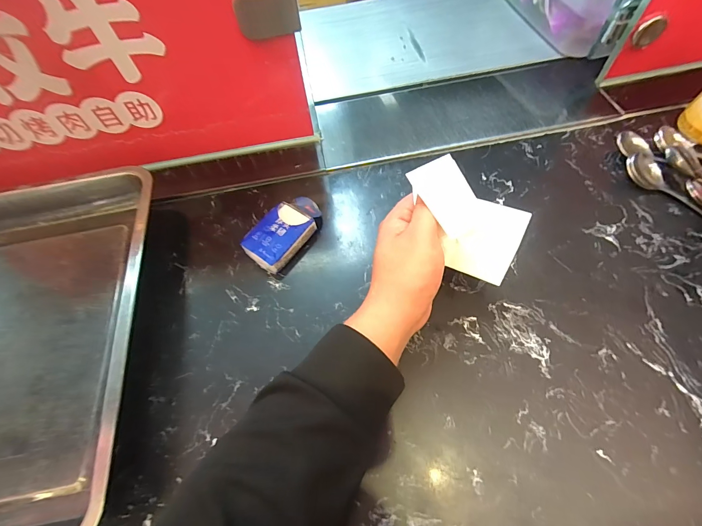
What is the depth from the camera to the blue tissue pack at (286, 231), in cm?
39.9
